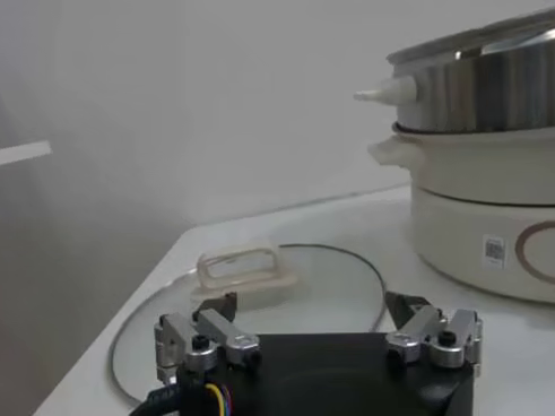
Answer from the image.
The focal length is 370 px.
distance from camera to the spot at pixel (427, 360)?

147 millimetres

Report the depth value at the spot at pixel (521, 198).

265 millimetres

Looking at this photo, what's the depth of the spot at pixel (69, 224)?

741 millimetres

